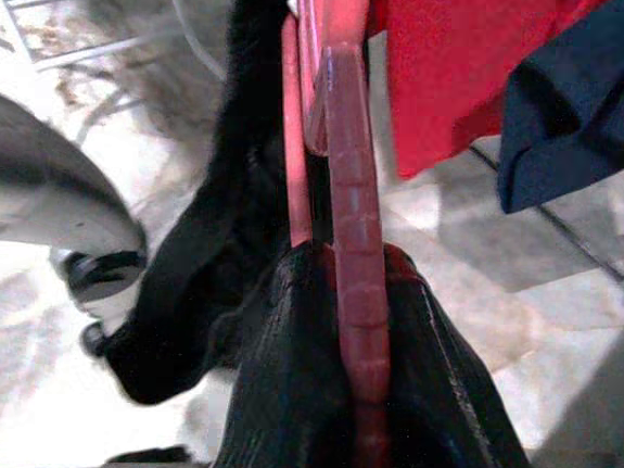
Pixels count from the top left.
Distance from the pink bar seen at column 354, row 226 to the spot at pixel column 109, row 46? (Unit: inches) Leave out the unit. 39.3
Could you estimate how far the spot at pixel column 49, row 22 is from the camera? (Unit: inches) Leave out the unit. 44.0
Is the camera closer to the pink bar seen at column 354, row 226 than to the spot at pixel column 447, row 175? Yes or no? yes
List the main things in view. Pink-red bars, black fabric, red cloth, navy cloth, a pale rounded object, a tiled floor
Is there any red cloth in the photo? Yes, there is red cloth in the photo.
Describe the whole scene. Pinkish-red bars run down the middle of the view, with black material around and below them. Red and dark navy cloth hangs at the upper right, and a pale grey rounded object is on the left. A light-coloured tiled floor is visible behind everything.
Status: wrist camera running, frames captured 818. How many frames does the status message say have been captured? The status message says 818 frames have been captured.
